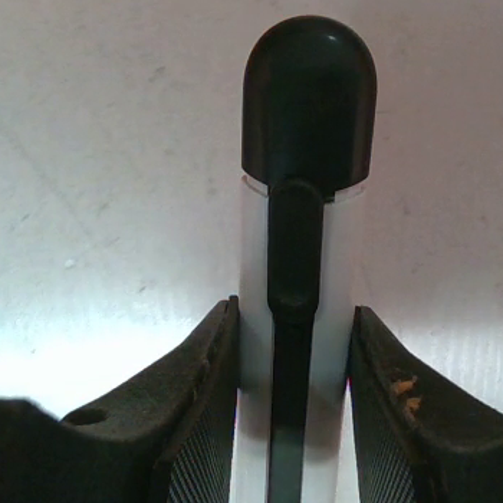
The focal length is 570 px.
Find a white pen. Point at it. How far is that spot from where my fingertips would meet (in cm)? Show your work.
Where the fingertips would meet: at (298, 316), depth ≈ 14.9 cm
White pen: at (311, 75), depth ≈ 10.5 cm
Ahead = object depth - fingertip depth = 10.5 - 14.9 = -4.4 cm
Right of the fingertips ≈ 0.3 cm
Down from the fingertips ≈ -5.0 cm
Distance = √(ahead² + right² + down²) = √((-4.4)² + 0.3² + (-5.0)²) = 6.7 cm
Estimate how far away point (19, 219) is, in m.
0.17
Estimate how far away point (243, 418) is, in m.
0.14
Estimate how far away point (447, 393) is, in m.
0.09
